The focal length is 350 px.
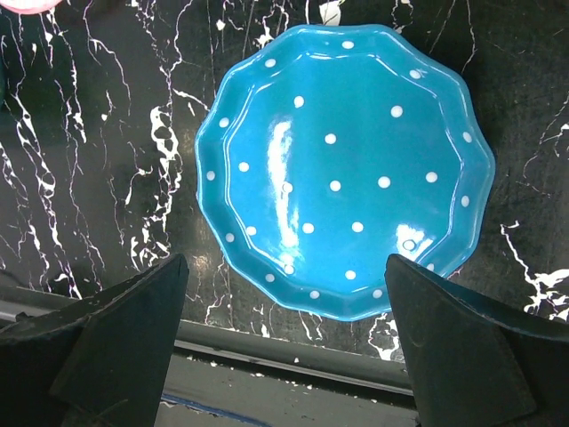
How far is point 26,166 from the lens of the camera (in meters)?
0.354

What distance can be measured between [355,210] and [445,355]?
156mm

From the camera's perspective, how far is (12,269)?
41.4 cm

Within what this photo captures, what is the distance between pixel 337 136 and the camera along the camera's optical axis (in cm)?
23.2

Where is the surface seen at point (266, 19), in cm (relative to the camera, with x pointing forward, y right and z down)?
(23.5, -1.5, -13.5)

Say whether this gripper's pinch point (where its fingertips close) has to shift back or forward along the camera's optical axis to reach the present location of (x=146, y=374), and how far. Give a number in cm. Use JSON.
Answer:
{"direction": "back", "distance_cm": 4.2}

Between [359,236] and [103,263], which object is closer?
[359,236]

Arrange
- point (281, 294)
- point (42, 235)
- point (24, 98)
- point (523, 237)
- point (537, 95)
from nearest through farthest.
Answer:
1. point (537, 95)
2. point (523, 237)
3. point (281, 294)
4. point (24, 98)
5. point (42, 235)

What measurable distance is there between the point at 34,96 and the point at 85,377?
34.8 cm

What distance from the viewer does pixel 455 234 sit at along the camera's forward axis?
0.719 ft

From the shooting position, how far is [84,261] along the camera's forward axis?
1.203 feet

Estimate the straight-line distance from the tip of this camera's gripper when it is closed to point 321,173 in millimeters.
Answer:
110

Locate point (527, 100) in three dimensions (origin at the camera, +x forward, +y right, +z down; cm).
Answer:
(20.0, 13.9, -6.8)

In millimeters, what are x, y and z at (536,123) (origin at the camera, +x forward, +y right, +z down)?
(202, 146, -55)

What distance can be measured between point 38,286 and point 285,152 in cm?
35.7

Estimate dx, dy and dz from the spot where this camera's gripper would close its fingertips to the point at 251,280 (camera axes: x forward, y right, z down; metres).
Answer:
(0.121, -0.027, 0.030)

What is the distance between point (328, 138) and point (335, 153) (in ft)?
0.037

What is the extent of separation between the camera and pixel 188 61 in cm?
26.2

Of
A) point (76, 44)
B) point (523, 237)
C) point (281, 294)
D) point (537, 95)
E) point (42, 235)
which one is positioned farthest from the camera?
point (42, 235)

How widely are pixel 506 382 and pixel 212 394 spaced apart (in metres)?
0.348

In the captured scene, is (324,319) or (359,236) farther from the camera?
(324,319)

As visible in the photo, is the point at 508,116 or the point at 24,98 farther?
the point at 24,98

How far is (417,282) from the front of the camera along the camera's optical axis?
113 millimetres

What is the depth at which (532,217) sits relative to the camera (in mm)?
217

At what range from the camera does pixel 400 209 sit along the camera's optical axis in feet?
0.762

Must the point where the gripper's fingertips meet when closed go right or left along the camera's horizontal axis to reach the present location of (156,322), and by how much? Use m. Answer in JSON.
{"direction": "left", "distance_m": 0.042}

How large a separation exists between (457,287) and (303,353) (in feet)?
0.778
